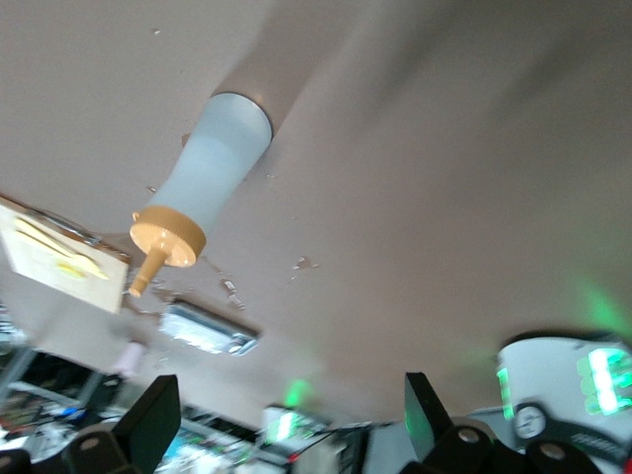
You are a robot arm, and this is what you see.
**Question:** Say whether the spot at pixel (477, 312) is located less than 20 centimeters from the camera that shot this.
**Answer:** no

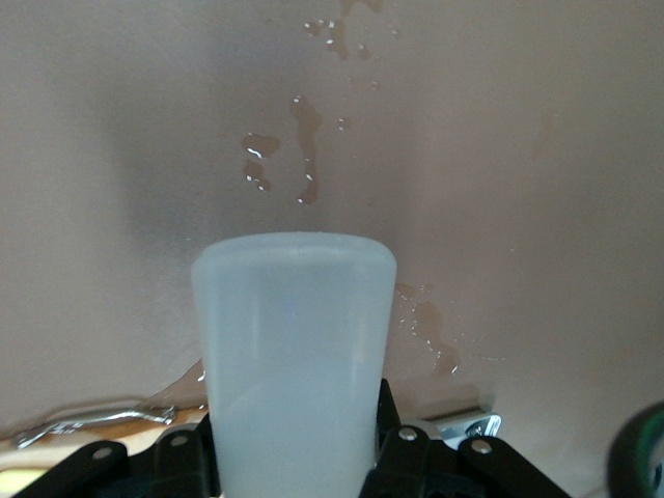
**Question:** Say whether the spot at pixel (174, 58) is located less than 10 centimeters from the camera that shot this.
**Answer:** no

